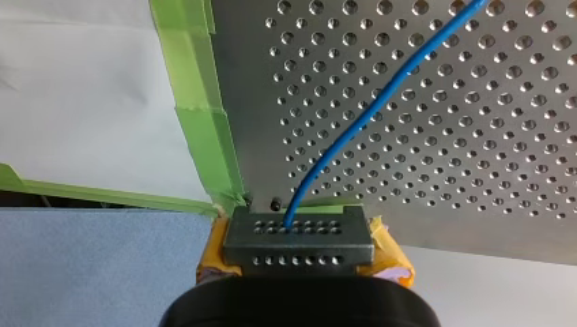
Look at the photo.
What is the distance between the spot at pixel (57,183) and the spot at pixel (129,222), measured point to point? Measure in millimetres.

I get 92 millimetres.

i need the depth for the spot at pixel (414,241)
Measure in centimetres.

The spot at pixel (414,241) sits about 41.4 centimetres away.

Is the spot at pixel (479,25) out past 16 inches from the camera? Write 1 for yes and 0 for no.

0

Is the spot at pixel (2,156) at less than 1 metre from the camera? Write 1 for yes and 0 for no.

1

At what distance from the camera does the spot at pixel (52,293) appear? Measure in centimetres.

About 56.1 centimetres from the camera.

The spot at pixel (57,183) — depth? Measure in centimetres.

Somewhere near 47.9 centimetres.

